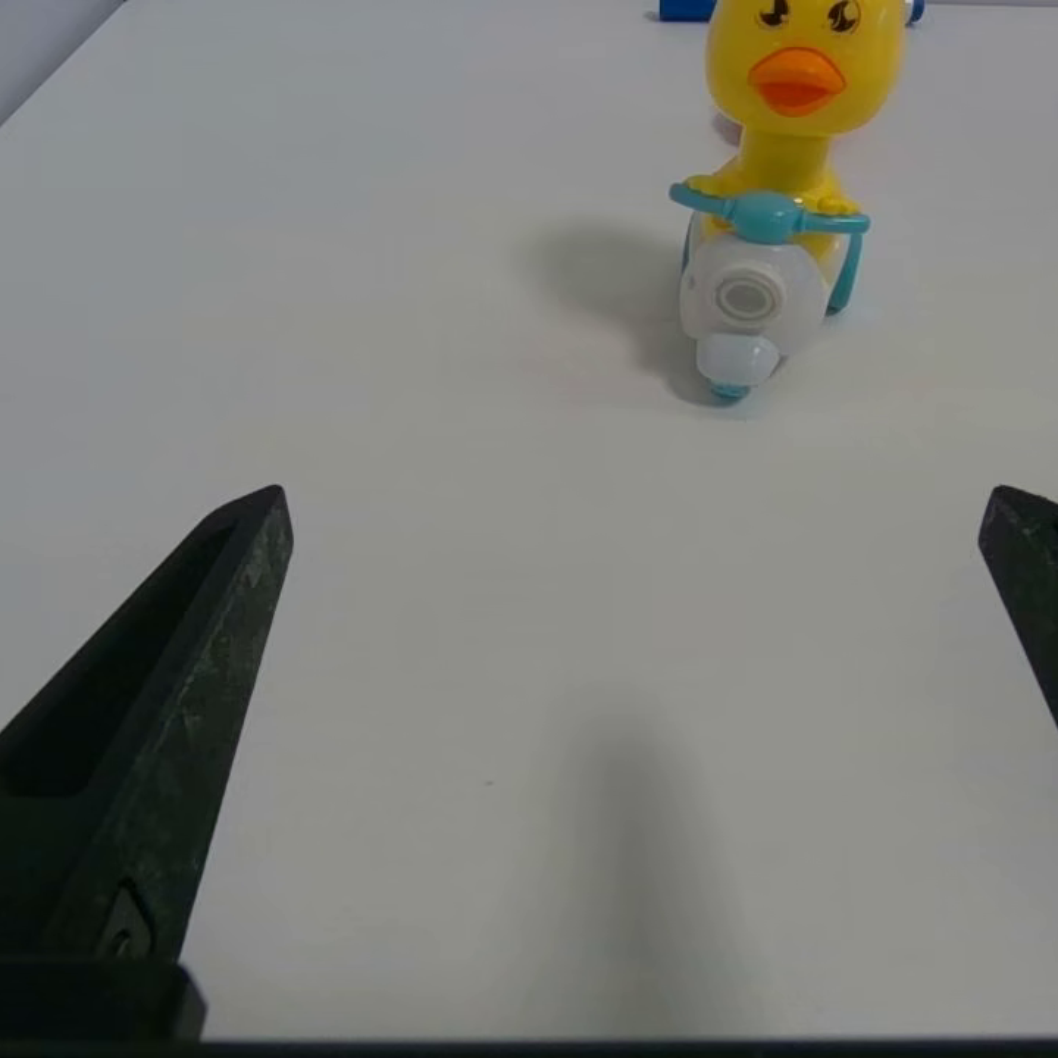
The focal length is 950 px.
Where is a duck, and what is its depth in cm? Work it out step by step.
Location: (803, 60)
Endpoints: (707, 80), (878, 109)
Size in pixels = sqrt((878 - 707)**2 + (109 - 80)**2) = 173 px
Physical size ~ 4.4 cm
Distance from the camera = focal length * physical size / size in pixels = 950 * 4.4 / 173 = 24.2 cm
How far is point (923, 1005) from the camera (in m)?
0.164
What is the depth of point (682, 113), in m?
0.436
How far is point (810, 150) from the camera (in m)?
0.256
